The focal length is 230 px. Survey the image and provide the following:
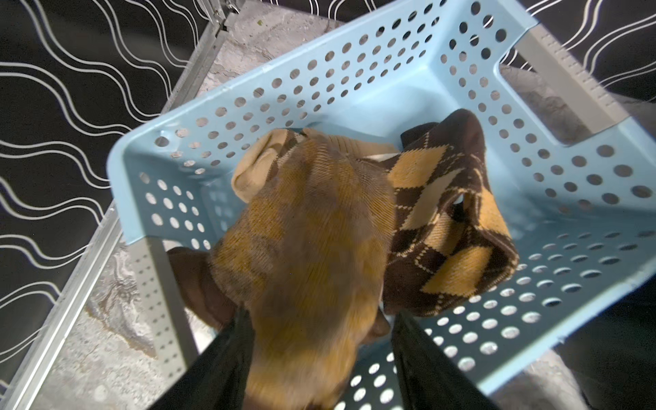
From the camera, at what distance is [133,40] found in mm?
241

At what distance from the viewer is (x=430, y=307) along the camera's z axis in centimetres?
14.7

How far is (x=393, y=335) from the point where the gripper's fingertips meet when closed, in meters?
0.030

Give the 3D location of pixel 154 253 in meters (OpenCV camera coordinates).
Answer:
(-0.095, 0.031, 0.129)

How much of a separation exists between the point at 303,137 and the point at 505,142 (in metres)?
0.183

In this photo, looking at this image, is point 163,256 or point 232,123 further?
point 232,123

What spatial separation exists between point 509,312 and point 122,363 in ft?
0.937

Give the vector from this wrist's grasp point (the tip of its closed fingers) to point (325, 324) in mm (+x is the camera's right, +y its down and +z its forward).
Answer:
(1, 10, 18)

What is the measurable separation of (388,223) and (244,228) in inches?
3.71

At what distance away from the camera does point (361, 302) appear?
4.83 inches

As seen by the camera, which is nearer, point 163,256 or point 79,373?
point 163,256

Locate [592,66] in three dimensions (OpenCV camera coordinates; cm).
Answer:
(29.7, -13.2, 25.2)

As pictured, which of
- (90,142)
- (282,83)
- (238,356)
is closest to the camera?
(238,356)

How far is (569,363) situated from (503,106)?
7.64 inches

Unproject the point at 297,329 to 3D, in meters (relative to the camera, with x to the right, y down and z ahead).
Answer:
(-0.012, 0.061, 0.111)

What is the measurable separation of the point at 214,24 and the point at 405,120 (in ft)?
0.940

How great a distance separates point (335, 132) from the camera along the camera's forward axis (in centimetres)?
23.0

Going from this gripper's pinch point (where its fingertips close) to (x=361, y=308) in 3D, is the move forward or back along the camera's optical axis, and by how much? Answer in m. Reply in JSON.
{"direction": "forward", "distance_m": 0.027}

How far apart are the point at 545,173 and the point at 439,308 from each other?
145mm

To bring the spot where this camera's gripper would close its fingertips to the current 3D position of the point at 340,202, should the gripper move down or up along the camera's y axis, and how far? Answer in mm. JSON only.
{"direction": "up", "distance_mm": 47}

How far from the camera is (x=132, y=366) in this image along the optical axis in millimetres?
184

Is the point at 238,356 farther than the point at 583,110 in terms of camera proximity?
No

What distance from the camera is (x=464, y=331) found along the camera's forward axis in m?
0.141

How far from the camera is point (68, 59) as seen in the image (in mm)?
195

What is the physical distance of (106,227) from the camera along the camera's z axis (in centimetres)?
25.2

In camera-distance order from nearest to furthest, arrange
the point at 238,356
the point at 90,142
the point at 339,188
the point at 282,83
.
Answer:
the point at 238,356 → the point at 339,188 → the point at 282,83 → the point at 90,142

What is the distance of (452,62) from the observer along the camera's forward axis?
219 mm
